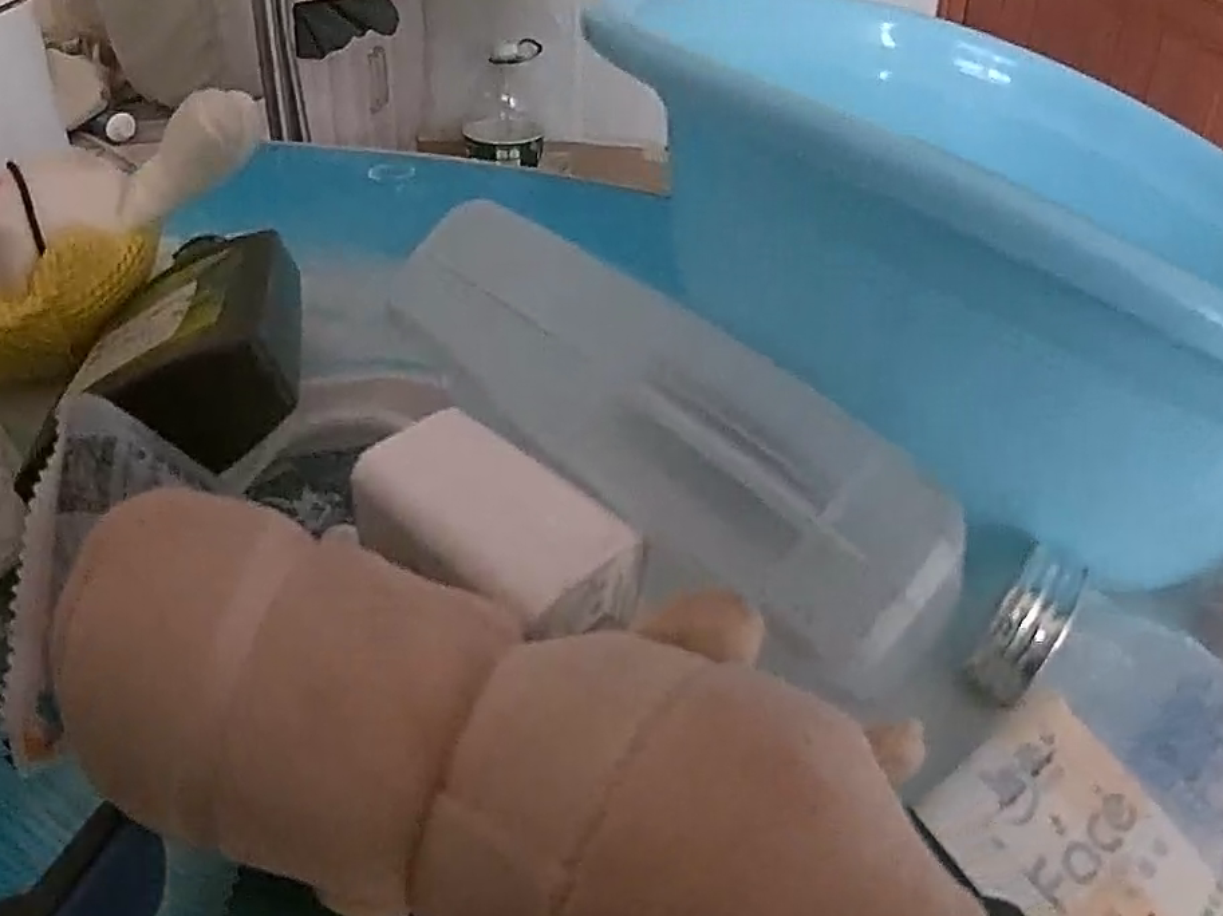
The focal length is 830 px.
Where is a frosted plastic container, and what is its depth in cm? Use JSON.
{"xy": [733, 466], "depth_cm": 11.0}
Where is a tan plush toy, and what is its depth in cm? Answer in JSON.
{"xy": [659, 847], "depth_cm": 7.0}
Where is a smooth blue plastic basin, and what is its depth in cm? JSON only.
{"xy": [1084, 315], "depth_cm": 9.6}
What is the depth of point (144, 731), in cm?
8.5
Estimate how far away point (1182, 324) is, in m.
0.077
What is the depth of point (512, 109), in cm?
134.4
